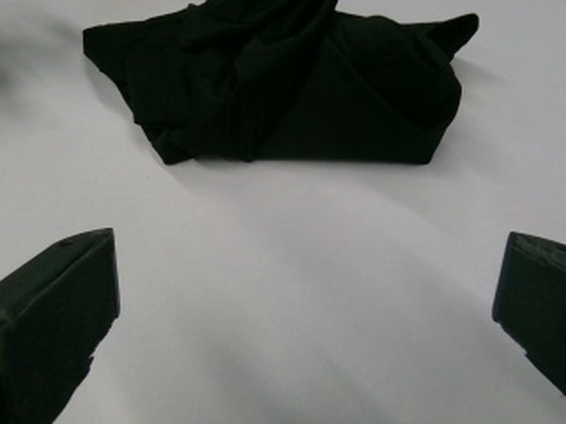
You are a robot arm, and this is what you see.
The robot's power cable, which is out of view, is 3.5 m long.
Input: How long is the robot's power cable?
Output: The robot's power cable is 3.5 m long.
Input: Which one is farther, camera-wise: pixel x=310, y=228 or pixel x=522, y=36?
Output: Of pixel x=310, y=228 and pixel x=522, y=36, the one farther from the camera is pixel x=522, y=36.
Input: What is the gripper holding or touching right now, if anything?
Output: Nothing
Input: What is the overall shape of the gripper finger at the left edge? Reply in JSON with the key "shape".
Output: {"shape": "blocky and angular"}
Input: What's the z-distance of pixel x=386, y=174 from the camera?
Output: The range from the camera to pixel x=386, y=174 is 20.9 centimeters.
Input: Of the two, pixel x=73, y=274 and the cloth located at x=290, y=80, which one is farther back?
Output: Between pixel x=73, y=274 and the cloth located at x=290, y=80, the object deeper in the scene is the cloth located at x=290, y=80.
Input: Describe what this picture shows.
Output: A crumpled black cloth lies on a plain white surface, with two dark gripper fingers at the left and right edges.
